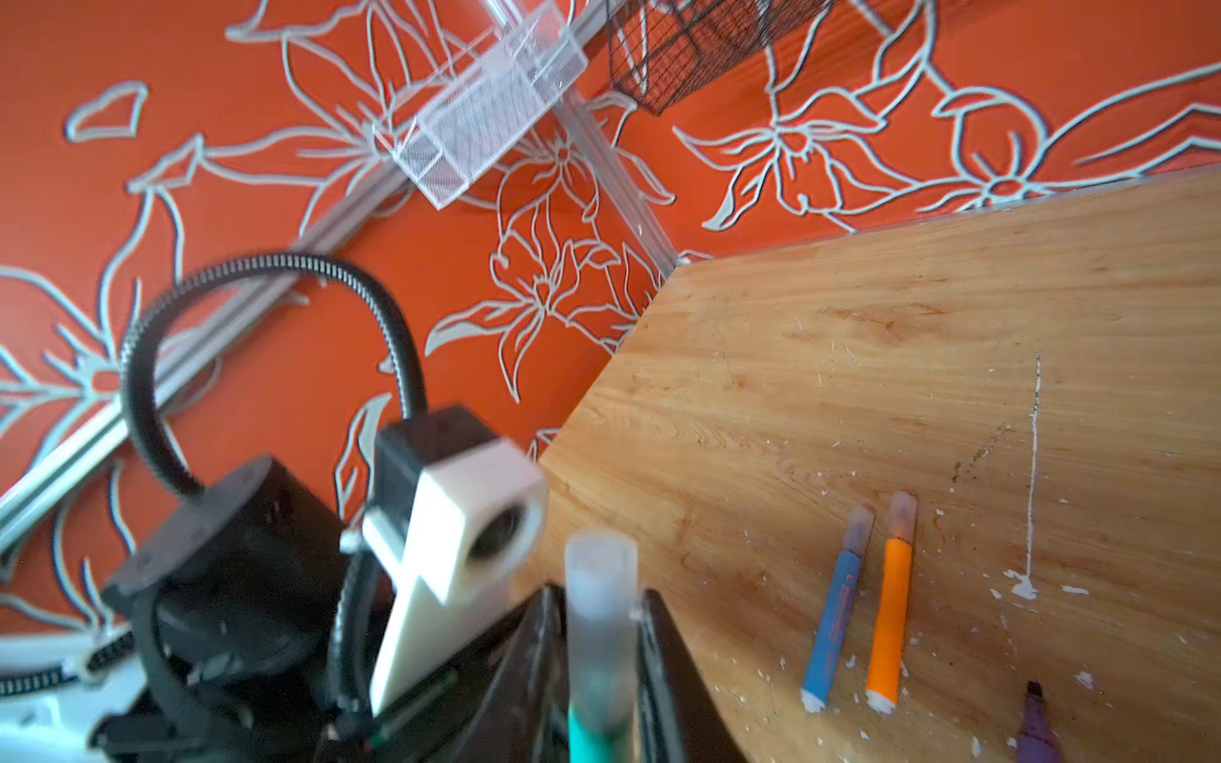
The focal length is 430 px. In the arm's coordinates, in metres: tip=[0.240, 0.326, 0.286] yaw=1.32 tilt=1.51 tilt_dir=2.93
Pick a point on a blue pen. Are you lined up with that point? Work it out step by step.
Blue pen: pixel (832, 627)
Spot straight below the gripper: below the picture
Error right in the picture ≈ 0.006 m
Error up in the picture ≈ 0.106 m
Picture right, in the arm's axes = (cos(yaw), sin(yaw)) = (cos(1.32), sin(1.32)) = (0.248, 0.969)
Picture up, in the arm's axes = (-sin(yaw), cos(yaw)) = (-0.969, 0.248)
Move = error right × picture right + error up × picture up = 0.006 × (0.248, 0.969) + 0.106 × (-0.969, 0.248) = (-0.101, 0.032) m
Goal = tip + move = (0.240, 0.326) + (-0.101, 0.032) = (0.139, 0.358) m
Distance to move = √((-0.101)² + 0.032²) = 0.106 m
Lined up (within 0.02 m)? 0.106 ≥ 0.02, so no
